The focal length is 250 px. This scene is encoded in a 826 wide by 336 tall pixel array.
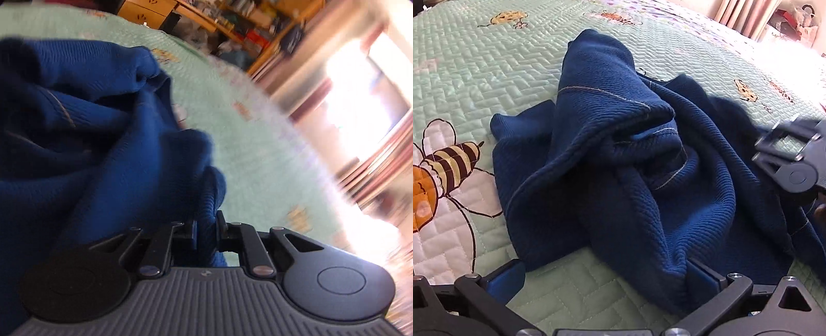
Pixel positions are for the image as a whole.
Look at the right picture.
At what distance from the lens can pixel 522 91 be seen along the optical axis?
296mm

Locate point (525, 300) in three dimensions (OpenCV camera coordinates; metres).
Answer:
(-0.063, 0.088, 0.144)

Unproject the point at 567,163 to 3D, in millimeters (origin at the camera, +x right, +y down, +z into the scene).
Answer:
(-32, -3, 155)

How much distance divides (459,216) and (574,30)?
1.514 feet

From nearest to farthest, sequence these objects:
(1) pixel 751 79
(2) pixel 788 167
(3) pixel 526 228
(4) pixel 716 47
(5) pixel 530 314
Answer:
(5) pixel 530 314
(3) pixel 526 228
(2) pixel 788 167
(1) pixel 751 79
(4) pixel 716 47

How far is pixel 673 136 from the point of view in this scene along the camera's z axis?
18.7 centimetres

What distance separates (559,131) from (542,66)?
216 mm

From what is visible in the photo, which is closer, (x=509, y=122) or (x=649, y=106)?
(x=649, y=106)

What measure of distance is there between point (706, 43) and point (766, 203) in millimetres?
707

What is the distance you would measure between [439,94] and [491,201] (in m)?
0.190

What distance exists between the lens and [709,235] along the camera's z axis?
0.558 ft

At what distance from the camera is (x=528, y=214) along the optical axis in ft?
0.552

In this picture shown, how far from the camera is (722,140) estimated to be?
0.252 meters

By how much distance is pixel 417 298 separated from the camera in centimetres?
6.2

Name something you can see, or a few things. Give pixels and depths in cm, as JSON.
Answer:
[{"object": "bedspread", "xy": [442, 79], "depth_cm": 27.6}]

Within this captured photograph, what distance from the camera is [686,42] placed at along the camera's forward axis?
2.196 feet

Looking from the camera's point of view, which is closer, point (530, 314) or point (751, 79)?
point (530, 314)

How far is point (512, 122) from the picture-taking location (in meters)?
0.234
